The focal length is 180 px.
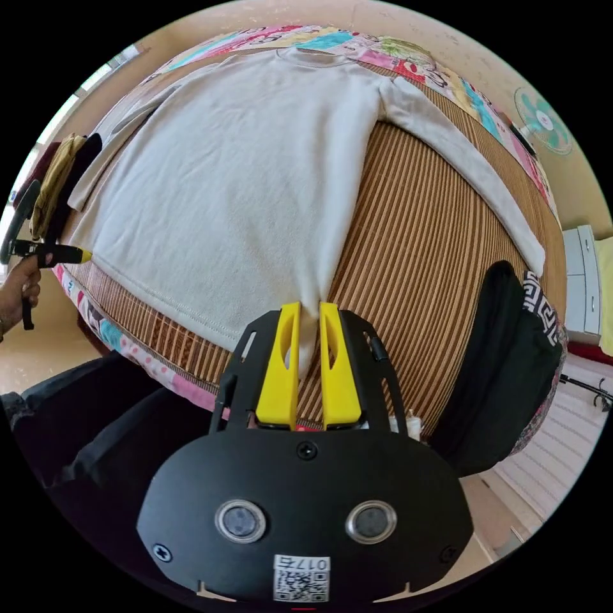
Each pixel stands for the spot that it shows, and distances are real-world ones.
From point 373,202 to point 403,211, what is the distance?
0.03 m

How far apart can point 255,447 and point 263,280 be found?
0.391 ft

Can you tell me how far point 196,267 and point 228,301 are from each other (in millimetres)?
44

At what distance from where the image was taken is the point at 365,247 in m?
0.15

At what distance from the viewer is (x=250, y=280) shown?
5.52 inches

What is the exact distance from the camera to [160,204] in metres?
0.14

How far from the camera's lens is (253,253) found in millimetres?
138

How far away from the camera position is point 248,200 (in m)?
0.14

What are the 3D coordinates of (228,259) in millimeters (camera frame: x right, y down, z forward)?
(-65, -44, 137)

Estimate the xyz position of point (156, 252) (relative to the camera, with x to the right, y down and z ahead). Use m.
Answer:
(-0.152, -0.061, 0.138)

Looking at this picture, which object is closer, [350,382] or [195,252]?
[350,382]

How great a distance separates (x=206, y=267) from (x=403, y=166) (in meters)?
0.24

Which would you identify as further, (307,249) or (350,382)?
(307,249)

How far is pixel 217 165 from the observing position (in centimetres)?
13.6

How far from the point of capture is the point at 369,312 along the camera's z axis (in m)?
0.15

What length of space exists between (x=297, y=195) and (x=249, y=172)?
0.06m

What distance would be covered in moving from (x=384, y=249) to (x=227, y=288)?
0.467 feet

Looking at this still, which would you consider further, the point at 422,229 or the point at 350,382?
the point at 422,229

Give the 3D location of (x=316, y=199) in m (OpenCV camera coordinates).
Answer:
(0.009, -0.099, 0.139)

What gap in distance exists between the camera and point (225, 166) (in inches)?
5.33

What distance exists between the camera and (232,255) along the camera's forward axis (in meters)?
0.14
